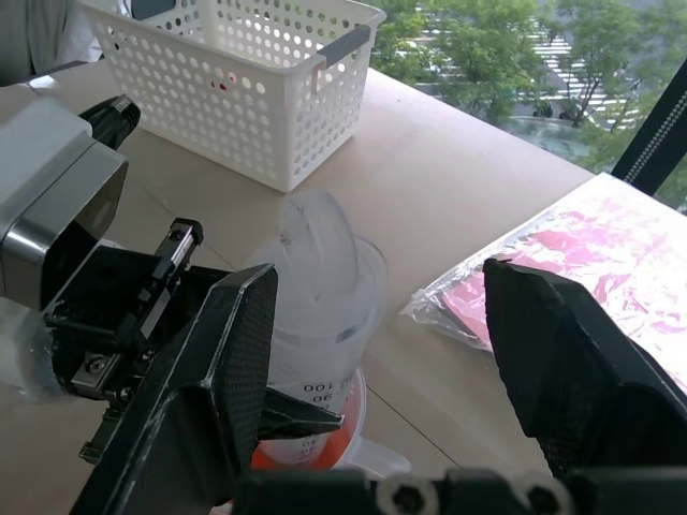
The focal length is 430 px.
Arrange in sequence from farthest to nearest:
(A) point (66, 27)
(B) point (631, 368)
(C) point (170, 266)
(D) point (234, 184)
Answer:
(A) point (66, 27) → (D) point (234, 184) → (C) point (170, 266) → (B) point (631, 368)

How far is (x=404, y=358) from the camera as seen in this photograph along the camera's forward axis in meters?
0.315

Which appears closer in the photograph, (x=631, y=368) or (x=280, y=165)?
(x=631, y=368)

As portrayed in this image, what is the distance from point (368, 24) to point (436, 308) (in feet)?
0.891

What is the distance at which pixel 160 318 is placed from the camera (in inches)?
6.15

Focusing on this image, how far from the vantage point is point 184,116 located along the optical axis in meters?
0.437

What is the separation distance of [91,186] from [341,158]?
0.391 metres

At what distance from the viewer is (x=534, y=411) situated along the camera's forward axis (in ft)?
0.246

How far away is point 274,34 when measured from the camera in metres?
0.504

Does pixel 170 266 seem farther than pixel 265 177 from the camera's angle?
No

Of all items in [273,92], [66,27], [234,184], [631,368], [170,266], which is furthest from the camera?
[66,27]

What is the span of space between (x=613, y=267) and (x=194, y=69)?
0.421 m

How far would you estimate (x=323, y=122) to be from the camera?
0.417m

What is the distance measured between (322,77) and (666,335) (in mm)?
358

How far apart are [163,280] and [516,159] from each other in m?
0.472

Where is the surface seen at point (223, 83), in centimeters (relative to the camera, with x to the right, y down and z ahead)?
(-9.6, -14.9, 37.1)

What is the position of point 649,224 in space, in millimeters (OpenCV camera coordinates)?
(328, -28, 426)

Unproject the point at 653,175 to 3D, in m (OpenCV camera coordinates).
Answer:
(0.506, -0.121, 0.651)

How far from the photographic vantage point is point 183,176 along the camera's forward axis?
0.438 meters

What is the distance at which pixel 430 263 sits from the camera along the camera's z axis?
0.378 metres

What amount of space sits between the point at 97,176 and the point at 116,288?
0.048 metres

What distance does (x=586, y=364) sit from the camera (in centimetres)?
6.4

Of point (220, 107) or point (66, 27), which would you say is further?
point (66, 27)
